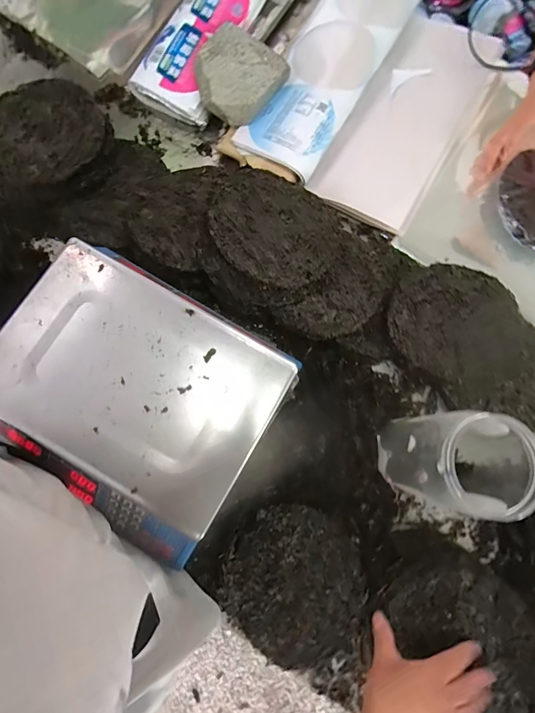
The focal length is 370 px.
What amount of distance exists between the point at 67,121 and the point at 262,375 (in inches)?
21.07

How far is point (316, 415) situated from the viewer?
1.897ft

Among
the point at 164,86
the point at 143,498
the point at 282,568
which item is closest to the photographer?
the point at 143,498

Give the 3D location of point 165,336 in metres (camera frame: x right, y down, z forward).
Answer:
(-0.122, -0.024, 0.440)

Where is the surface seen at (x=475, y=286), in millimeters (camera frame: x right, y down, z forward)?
(337, -114, 597)

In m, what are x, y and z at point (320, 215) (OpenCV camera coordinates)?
(0.083, -0.223, 0.582)

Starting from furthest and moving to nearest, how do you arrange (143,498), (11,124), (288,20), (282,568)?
(288,20)
(11,124)
(282,568)
(143,498)

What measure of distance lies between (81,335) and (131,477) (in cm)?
17.8

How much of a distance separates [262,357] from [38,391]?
0.259m

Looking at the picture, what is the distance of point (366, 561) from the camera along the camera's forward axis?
525 mm

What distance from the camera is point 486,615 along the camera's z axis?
437 millimetres

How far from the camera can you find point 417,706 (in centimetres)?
35.3

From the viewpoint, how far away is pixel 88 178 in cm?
58.9

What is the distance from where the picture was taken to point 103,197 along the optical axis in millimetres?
615

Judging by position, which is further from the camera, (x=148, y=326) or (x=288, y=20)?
(x=288, y=20)

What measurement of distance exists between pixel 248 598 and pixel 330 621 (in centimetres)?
11.8

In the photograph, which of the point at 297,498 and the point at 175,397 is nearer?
the point at 175,397

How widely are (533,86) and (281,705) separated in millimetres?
1649

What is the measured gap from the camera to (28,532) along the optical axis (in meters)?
0.281

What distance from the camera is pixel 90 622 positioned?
0.231 metres

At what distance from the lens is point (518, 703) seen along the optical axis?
42.4 centimetres

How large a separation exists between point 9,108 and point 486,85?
907 millimetres

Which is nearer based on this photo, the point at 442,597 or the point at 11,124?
the point at 442,597
